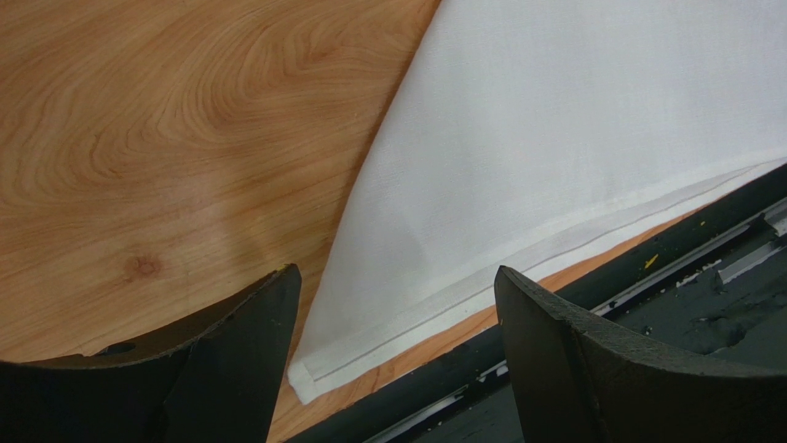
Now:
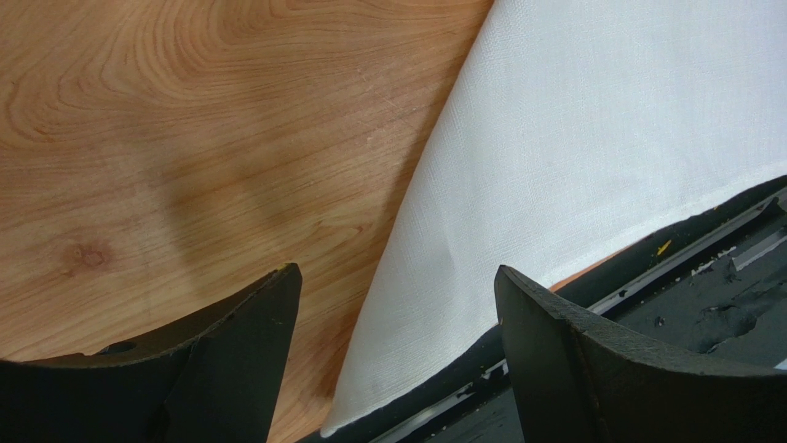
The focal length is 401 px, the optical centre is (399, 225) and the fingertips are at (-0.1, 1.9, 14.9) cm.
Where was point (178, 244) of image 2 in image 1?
[211, 257]
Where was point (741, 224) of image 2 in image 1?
[728, 239]
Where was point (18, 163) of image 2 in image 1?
[96, 195]
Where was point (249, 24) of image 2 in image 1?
[268, 82]
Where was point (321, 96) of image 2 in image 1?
[325, 136]
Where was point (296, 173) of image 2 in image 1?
[305, 198]
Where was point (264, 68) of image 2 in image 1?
[279, 116]
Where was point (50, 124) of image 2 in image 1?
[119, 165]
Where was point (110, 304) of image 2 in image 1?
[159, 305]
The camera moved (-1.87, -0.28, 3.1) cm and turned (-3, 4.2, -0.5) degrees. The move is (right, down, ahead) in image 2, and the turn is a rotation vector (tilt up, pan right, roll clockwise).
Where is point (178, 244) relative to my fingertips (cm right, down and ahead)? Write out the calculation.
Same point in image 1: (211, 257)
Lens distortion: small
Without the rotation = (211, 257) rotated by (3, -4.2, 0.5) degrees = (174, 235)
Shift in y = 235 - 244 = -9 px, too small to triangulate
Depth by eye: about 15.2 cm
Right of the camera = (x - centre x) * depth / focal length = (178 - 399) * 15.2 / 401 = -8.4 cm
Down from the camera = (y - centre y) * depth / focal length = (244 - 225) * 15.2 / 401 = 0.7 cm
From the fingertips = (right, down, depth) - fingertips = (-8.4, 0.7, 15.2) - (-0.1, 1.9, 14.9) = (-8.3, -1.2, 0.3) cm
Between the fingers? no
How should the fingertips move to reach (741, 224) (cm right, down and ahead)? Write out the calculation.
Same point in image 1: (728, 239)
Lens distortion: small
Without the rotation = (728, 239) rotated by (3, -4.2, 0.5) degrees = (681, 220)
Shift in x = 681 - 741 = -60 px
Pixels from centre = 681 - 399 = 282 px
Depth = (focal length * move right - pixels from centre * move ahead) / shift = (401 * (-1.87) - 282 * 3.1) / (-60) = (-749.87 - 874.2) / (-60) = -1624.07 / (-60) = 27.1 cm
Right of the camera: about 23.5 cm
Down from the camera: about 0.0 cm
From the fingertips = (right, down, depth) - fingertips = (23.5, 0.0, 27.1) - (-0.1, 1.9, 14.9) = (23.6, -1.9, 12.2) cm
Between the fingers? no
